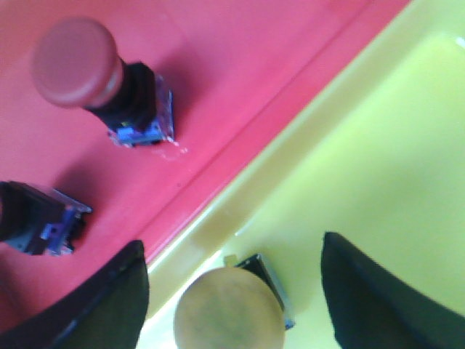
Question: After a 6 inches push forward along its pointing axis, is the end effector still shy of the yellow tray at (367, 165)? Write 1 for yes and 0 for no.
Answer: 0

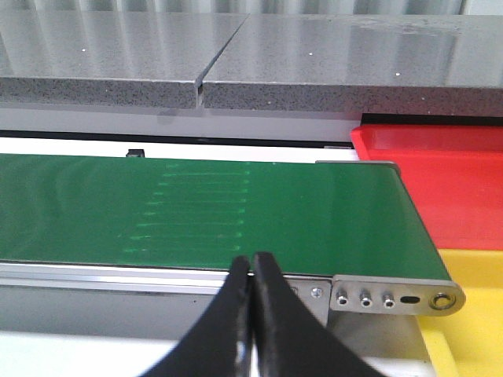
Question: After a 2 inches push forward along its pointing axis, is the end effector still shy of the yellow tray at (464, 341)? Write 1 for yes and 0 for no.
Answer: 1

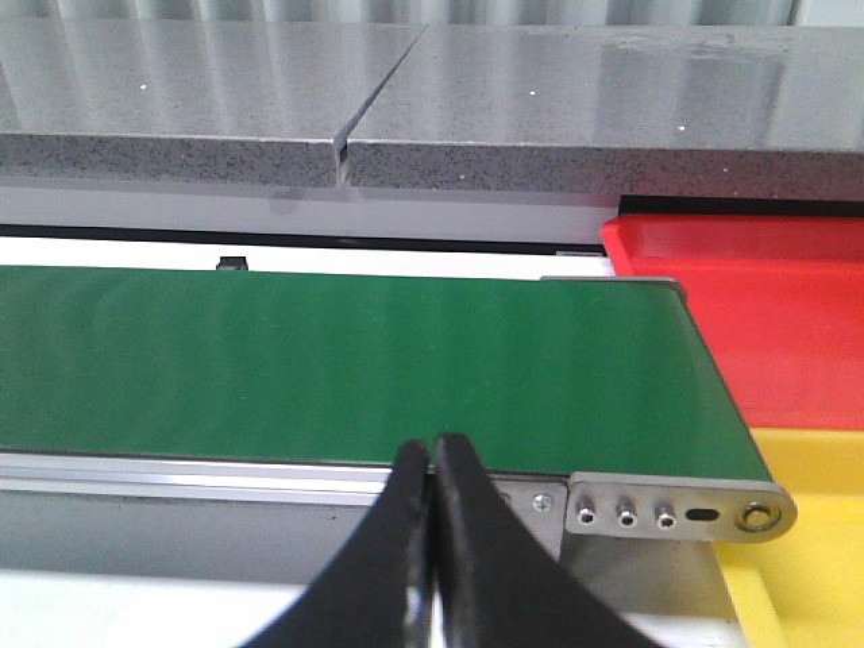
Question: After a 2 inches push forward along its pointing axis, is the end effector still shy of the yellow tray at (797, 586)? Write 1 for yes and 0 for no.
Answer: 1

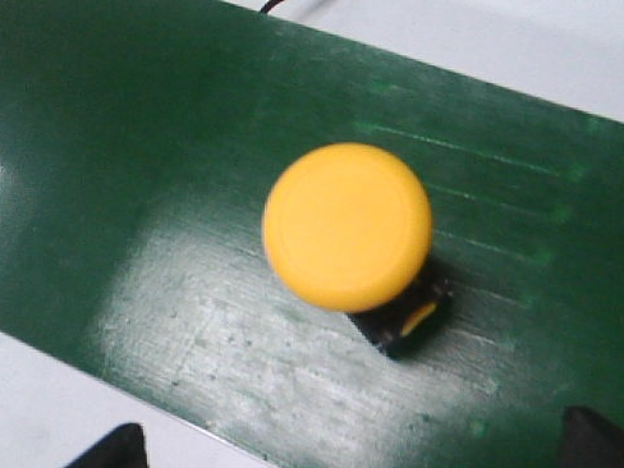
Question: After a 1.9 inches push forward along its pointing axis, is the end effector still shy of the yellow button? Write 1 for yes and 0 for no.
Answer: 0

